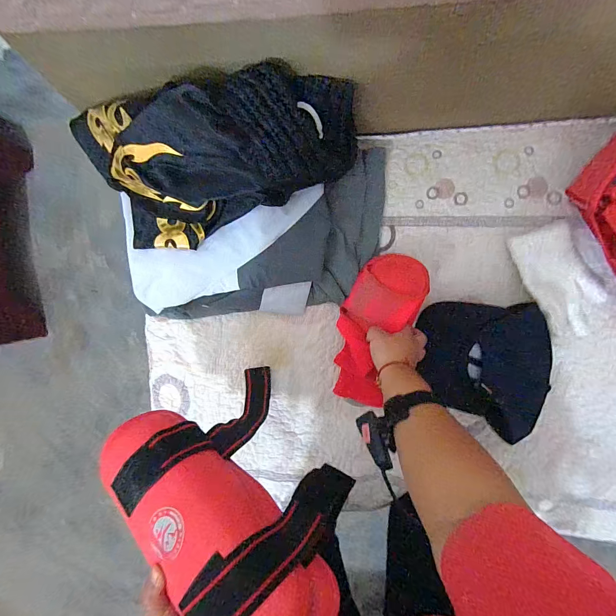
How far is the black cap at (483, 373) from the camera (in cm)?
52.1
